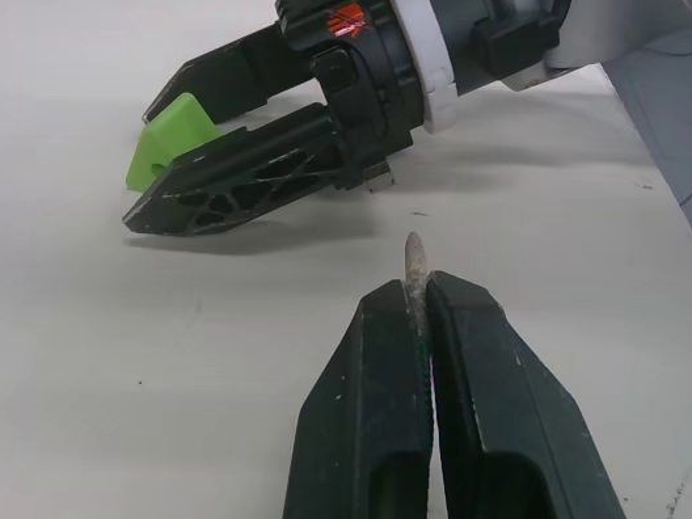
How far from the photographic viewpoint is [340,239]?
0.178m

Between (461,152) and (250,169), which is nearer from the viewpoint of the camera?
(250,169)

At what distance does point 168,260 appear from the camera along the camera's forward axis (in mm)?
175

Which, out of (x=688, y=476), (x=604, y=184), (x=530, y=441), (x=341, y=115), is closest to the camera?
(x=530, y=441)

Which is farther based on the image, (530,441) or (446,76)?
(446,76)

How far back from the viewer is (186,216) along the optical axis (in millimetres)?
172

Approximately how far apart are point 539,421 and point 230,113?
18.6 centimetres

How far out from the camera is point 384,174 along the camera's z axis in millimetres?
175

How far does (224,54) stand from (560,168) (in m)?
0.143

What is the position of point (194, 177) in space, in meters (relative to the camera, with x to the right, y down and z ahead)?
(-0.047, -0.026, 0.163)

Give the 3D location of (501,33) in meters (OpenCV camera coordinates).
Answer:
(0.051, -0.074, 0.164)

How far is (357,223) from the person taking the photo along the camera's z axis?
183 millimetres

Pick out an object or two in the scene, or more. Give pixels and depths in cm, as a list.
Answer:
- lime green block (169, 150): 18.2 cm

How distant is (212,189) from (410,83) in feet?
0.231

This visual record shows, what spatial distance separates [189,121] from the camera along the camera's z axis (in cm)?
18.7

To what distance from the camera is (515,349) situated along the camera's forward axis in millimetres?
71

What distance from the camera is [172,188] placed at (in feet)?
0.541

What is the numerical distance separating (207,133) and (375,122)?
0.224ft
